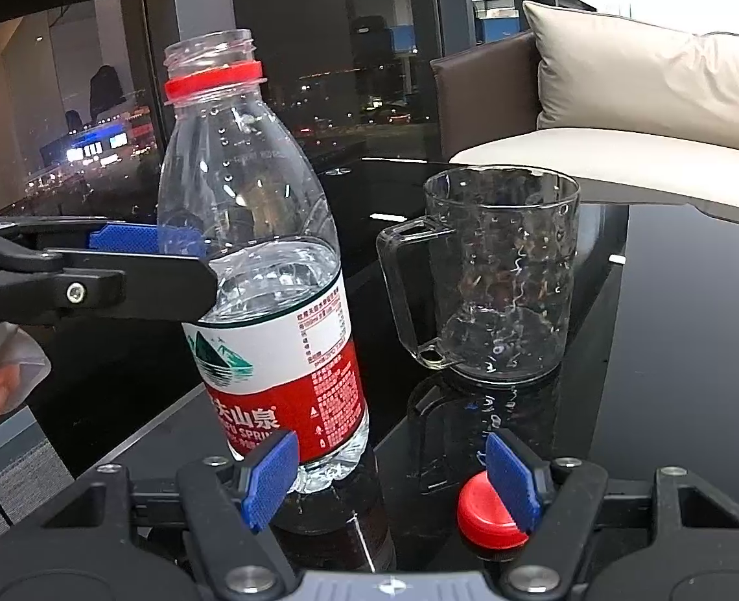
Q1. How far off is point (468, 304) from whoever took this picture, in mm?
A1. Approx. 217 millimeters

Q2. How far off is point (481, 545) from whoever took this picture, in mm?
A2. Approx. 166 millimeters

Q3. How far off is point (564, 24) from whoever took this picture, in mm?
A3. Approx. 1092 millimeters

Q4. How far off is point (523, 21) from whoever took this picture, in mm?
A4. Approx. 2563 millimeters

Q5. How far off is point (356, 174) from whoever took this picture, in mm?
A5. Approx. 706 millimeters

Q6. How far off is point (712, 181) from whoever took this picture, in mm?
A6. Approx. 668 millimeters

